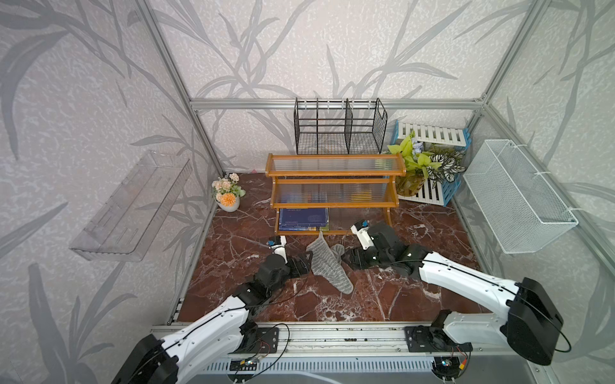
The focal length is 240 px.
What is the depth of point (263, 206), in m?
1.092
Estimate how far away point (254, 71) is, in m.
0.884
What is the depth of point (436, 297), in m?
0.838
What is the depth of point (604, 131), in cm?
57.6
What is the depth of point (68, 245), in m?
0.527
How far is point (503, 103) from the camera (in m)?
0.889
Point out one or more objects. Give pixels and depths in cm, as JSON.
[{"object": "black wire mesh organizer", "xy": [322, 127], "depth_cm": 107.0}, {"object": "green potted plant", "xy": [422, 164], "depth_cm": 92.4}, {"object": "white wire mesh basket", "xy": [529, 207], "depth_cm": 63.1}, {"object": "blue book", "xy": [317, 220], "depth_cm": 99.5}, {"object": "flower pot with orange flowers", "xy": [227, 193], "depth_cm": 99.3}, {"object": "white and blue slatted crate", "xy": [458, 140], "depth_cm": 97.5}]
